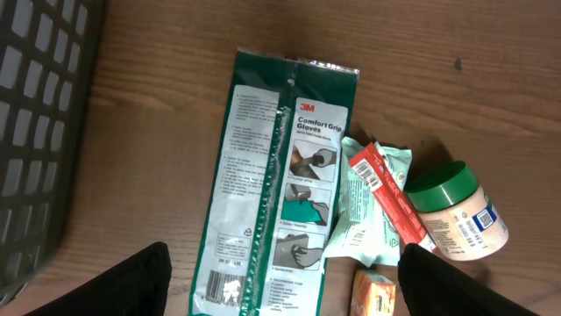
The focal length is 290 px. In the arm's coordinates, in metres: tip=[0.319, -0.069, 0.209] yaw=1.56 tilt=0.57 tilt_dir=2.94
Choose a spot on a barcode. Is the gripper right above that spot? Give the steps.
Barcode: at (224, 285)
Spot straight below the gripper: (258, 211)
Error right in the picture ≈ -0.033 m
Error up in the picture ≈ -0.074 m
Picture right, in the arm's axes = (cos(yaw), sin(yaw)) = (cos(1.56), sin(1.56)) = (0.011, 1.000)
Picture up, in the arm's axes = (-sin(yaw), cos(yaw)) = (-1.000, 0.011)
Move = error right * picture right + error up * picture up = -0.033 * (0.011, 1.000) + (-0.074) * (-1.000, 0.011) = (0.074, -0.034) m
Goal = tip + move = (0.319, -0.069) + (0.074, -0.034) = (0.393, -0.103) m
Distance to move = sqrt(0.074^2 + (-0.034)^2) = 0.081 m
Lined up (within 0.02 m)? 0.081 >= 0.02, so no
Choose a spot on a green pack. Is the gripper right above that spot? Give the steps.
Green pack: at (259, 272)
Spot straight below the gripper: (258, 211)
Error right in the picture ≈ 0.003 m
Error up in the picture ≈ -0.062 m
Picture right, in the arm's axes = (cos(yaw), sin(yaw)) = (cos(1.56), sin(1.56)) = (0.011, 1.000)
Picture up, in the arm's axes = (-sin(yaw), cos(yaw)) = (-1.000, 0.011)
Move = error right * picture right + error up * picture up = 0.003 * (0.011, 1.000) + (-0.062) * (-1.000, 0.011) = (0.062, 0.002) m
Goal = tip + move = (0.319, -0.069) + (0.062, 0.002) = (0.381, -0.067) m
Distance to move = sqrt(0.062^2 + 0.002^2) = 0.062 m
Lined up (within 0.02 m)? 0.062 >= 0.02, so no
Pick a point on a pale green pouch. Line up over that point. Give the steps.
Pale green pouch: at (365, 237)
Spot straight below the gripper: (258, 211)
Error right in the picture ≈ 0.107 m
Error up in the picture ≈ -0.026 m
Picture right, in the arm's axes = (cos(yaw), sin(yaw)) = (cos(1.56), sin(1.56)) = (0.011, 1.000)
Picture up, in the arm's axes = (-sin(yaw), cos(yaw)) = (-1.000, 0.011)
Move = error right * picture right + error up * picture up = 0.107 * (0.011, 1.000) + (-0.026) * (-1.000, 0.011) = (0.027, 0.107) m
Goal = tip + move = (0.319, -0.069) + (0.027, 0.107) = (0.346, 0.038) m
Distance to move = sqrt(0.027^2 + 0.107^2) = 0.110 m
Lined up before moving (within 0.02 m)? 0.110 >= 0.02, so no
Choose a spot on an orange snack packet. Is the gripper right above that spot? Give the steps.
Orange snack packet: at (372, 299)
Spot straight below the gripper: (258, 211)
Error right in the picture ≈ 0.106 m
Error up in the picture ≈ -0.080 m
Picture right, in the arm's axes = (cos(yaw), sin(yaw)) = (cos(1.56), sin(1.56)) = (0.011, 1.000)
Picture up, in the arm's axes = (-sin(yaw), cos(yaw)) = (-1.000, 0.011)
Move = error right * picture right + error up * picture up = 0.106 * (0.011, 1.000) + (-0.080) * (-1.000, 0.011) = (0.081, 0.105) m
Goal = tip + move = (0.319, -0.069) + (0.081, 0.105) = (0.400, 0.036) m
Distance to move = sqrt(0.081^2 + 0.105^2) = 0.133 m
Lined up (within 0.02 m)? 0.133 >= 0.02, so no
